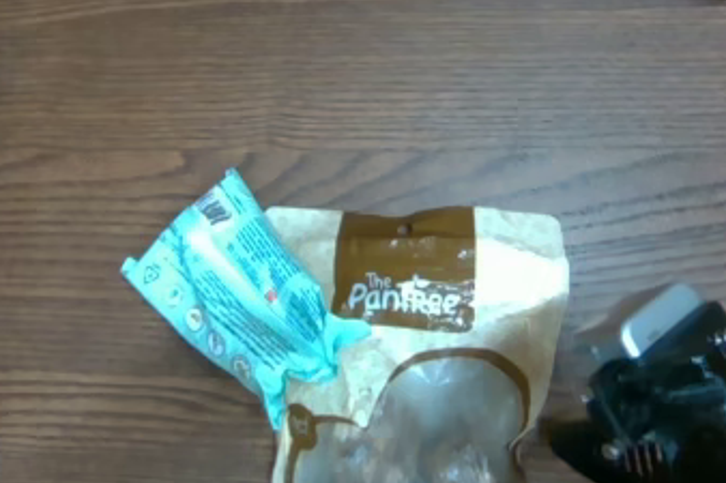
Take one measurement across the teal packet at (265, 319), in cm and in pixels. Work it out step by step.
Physical size ≈ 10.9 cm
Opposite edges: (176, 219), (321, 381)
Size in the image = √((321 - 176)² + (381 - 219)²) = 217 px
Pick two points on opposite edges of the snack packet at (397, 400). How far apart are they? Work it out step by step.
Physical size ≈ 12.2 cm
Opposite edges: (287, 398), (543, 403)
Size in the image = √((543 - 287)² + (403 - 398)²) = 256 px
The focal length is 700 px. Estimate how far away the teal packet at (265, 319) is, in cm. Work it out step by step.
Distance from the camera = focal length × physical size / size in the image = 700 × 10.9 / 217 = 35.2 cm
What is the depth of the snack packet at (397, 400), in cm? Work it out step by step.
Distance from the camera = focal length × physical size / size in the image = 700 × 12.2 / 256 = 33.4 cm
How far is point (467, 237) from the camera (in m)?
0.34
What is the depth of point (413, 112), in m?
0.38
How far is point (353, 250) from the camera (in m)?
0.35
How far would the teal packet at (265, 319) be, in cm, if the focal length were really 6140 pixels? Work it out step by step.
Distance from the camera = focal length × physical size / size in the image = 6140 × 10.9 / 217 = 308.4 cm
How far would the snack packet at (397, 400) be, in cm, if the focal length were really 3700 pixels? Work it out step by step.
Distance from the camera = focal length × physical size / size in the image = 3700 × 12.2 / 256 = 176.3 cm
